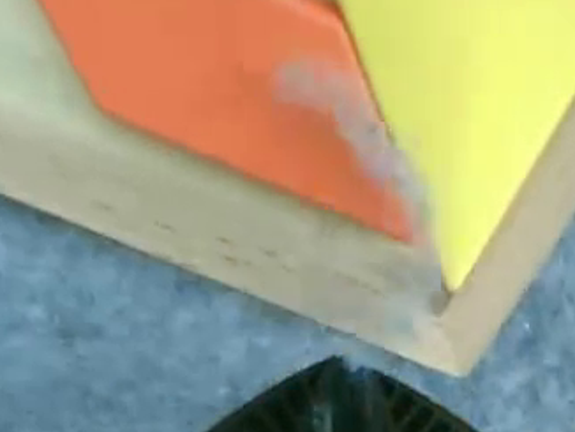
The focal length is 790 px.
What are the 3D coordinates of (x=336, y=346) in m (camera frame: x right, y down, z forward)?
(0.008, 0.022, 0.134)

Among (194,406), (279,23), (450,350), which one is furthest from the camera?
(194,406)

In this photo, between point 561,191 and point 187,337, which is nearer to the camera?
point 561,191

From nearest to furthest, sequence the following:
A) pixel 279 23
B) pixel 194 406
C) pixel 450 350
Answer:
1. pixel 279 23
2. pixel 450 350
3. pixel 194 406

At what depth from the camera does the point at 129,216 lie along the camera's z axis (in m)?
0.119

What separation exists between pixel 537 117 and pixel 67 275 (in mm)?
79

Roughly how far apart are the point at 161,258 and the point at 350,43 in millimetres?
50

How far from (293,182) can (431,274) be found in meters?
0.025

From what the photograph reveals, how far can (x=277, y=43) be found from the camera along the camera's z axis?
0.102 meters

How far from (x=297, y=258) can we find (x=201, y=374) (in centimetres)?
3.5

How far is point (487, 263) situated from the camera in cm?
11.4

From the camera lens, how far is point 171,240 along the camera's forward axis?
12.0cm

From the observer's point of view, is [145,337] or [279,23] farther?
[145,337]

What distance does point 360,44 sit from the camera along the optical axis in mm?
101

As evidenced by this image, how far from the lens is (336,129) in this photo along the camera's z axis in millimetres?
106

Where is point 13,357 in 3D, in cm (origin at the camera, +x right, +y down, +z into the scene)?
(-4.6, 2.4, 14.5)

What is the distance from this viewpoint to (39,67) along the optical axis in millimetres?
115

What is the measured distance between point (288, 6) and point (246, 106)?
15mm

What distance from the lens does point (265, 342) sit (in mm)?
136

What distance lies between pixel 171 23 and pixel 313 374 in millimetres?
52

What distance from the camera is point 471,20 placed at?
0.097m

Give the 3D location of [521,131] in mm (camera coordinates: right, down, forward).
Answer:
(31, -11, 103)

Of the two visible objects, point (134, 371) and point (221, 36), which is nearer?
point (221, 36)
